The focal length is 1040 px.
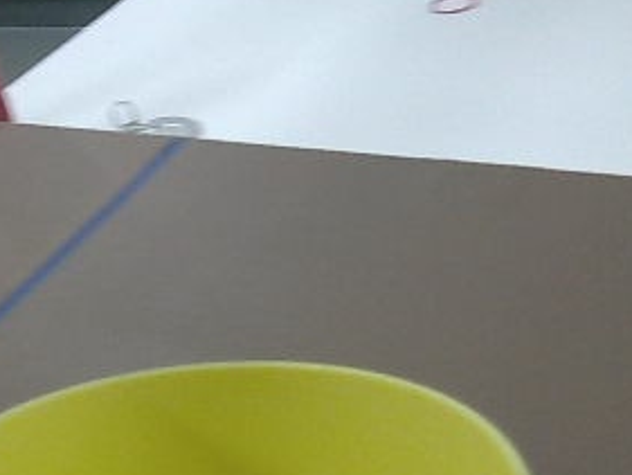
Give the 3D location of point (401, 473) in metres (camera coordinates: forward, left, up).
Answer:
(0.145, -0.011, -0.032)

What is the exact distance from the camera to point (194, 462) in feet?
0.50

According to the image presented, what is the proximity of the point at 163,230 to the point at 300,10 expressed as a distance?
43.0 centimetres

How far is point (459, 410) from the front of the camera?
140 millimetres

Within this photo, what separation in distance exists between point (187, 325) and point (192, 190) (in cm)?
11.9

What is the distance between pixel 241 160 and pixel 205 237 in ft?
0.24

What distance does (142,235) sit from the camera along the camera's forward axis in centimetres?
54.9

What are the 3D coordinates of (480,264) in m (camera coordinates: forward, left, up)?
(0.476, -0.071, -0.012)

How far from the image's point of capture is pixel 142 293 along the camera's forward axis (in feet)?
1.66

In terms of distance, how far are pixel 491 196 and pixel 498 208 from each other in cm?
1.0

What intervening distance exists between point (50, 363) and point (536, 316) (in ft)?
0.70

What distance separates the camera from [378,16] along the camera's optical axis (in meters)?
0.90

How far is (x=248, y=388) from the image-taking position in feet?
0.50

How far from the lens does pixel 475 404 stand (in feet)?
1.34

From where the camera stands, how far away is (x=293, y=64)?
33.52 inches

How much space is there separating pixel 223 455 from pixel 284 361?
0.29 m

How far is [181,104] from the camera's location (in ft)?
2.64

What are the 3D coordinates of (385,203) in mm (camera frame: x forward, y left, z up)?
(530, -34, 17)
